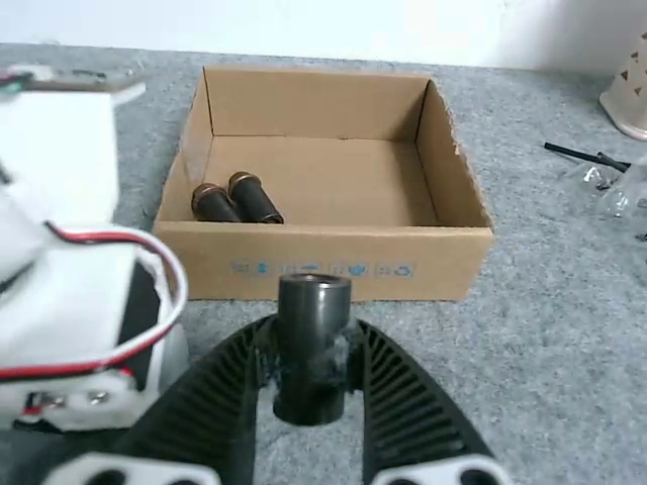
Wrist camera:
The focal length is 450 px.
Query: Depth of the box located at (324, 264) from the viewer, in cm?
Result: 21.1 centimetres.
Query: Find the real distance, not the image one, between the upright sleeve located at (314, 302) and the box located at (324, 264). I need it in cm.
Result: 9.8 centimetres.
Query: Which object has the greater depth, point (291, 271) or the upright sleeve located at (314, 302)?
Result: Point (291, 271).
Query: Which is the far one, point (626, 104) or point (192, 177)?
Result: Point (626, 104).
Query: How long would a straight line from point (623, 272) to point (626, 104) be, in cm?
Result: 18.4 centimetres.
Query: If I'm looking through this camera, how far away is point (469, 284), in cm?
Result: 23.0 centimetres.
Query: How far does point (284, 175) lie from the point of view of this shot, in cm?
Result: 30.0 centimetres.
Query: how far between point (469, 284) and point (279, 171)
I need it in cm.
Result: 14.5 centimetres.
